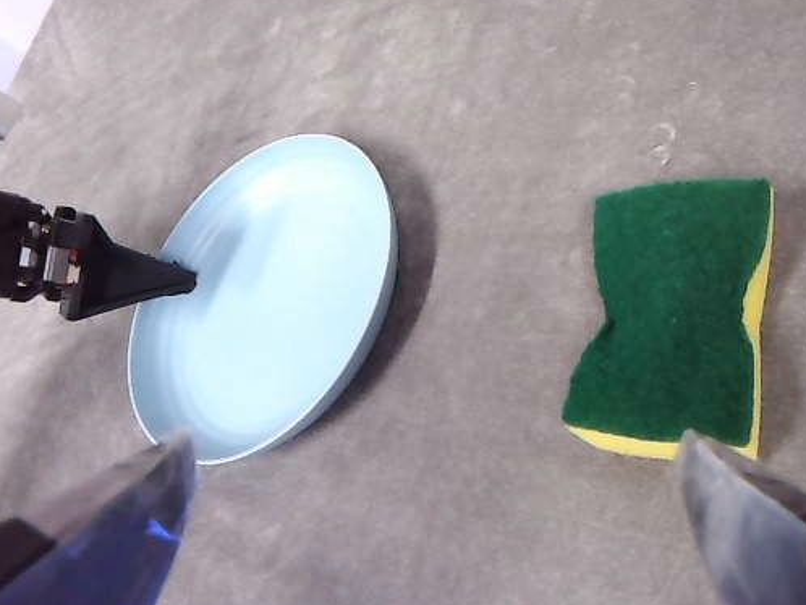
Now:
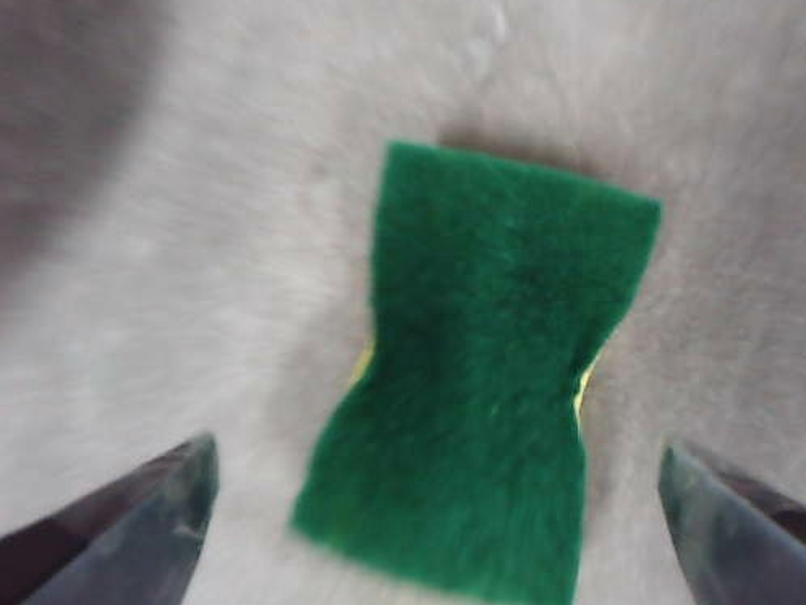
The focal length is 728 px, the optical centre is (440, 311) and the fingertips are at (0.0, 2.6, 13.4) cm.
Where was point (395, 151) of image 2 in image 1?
[598, 200]
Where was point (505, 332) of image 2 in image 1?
[676, 278]
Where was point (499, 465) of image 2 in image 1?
[684, 354]
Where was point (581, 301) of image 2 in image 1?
[725, 249]
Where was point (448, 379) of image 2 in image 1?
[644, 316]
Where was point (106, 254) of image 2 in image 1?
[460, 320]
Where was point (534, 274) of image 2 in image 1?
[688, 239]
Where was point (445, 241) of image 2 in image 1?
[630, 237]
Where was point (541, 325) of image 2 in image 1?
[699, 269]
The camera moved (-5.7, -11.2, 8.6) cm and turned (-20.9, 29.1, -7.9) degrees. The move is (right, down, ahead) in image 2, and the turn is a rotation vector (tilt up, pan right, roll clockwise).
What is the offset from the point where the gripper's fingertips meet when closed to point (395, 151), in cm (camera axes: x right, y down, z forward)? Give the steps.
Same point in image 1: (598, 200)
Lens distortion: small
Without the rotation = (598, 200) rotated by (20.9, -29.1, 7.9) degrees = (249, -112)
Parallax in y = -112 - 151 = -263 px
Pixels from centre = -112 - 311 = -423 px
Depth = (focal length × move down - pixels from centre × move ahead) / parallax = (728 × (-11.2) - (-423) × 8.6) / (-263) = (-8153.6 - (-3637.8)) / (-263) = -4515.8 / (-263) = 17.2 cm
Right of the camera = (x - centre x) × depth / focal length = (395 - 440) × 17.2 / 728 = -1.1 cm
Down from the camera = (y - centre y) × depth / focal length = (151 - 311) × 17.2 / 728 = -3.8 cm
From the fingertips = (right, down, depth) - fingertips = (-1.1, -3.8, 17.2) - (0.0, 2.6, 13.4) = (-1.1, -6.4, 3.8) cm
Is that point where the fingertips would close? no
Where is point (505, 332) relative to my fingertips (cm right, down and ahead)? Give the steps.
Same point in image 1: (676, 278)
Lens distortion: small
Without the rotation = (676, 278) rotated by (20.9, -29.1, 7.9) degrees = (319, 5)
Parallax in y = 5 - 332 = -327 px
Pixels from centre = 5 - 311 = -306 px
Depth = (focal length × move down - pixels from centre × move ahead) / parallax = (728 × (-11.2) - (-306) × 8.6) / (-327) = (-8153.6 - (-2631.6)) / (-327) = -5522 / (-327) = 16.9 cm
Right of the camera = (x - centre x) × depth / focal length = (505 - 440) × 16.9 / 728 = 1.5 cm
Down from the camera = (y - centre y) × depth / focal length = (332 - 311) × 16.9 / 728 = 0.5 cm
From the fingertips = (right, down, depth) - fingertips = (1.5, 0.5, 16.9) - (0.0, 2.6, 13.4) = (1.5, -2.1, 3.5) cm
Is that point where the fingertips would close? no
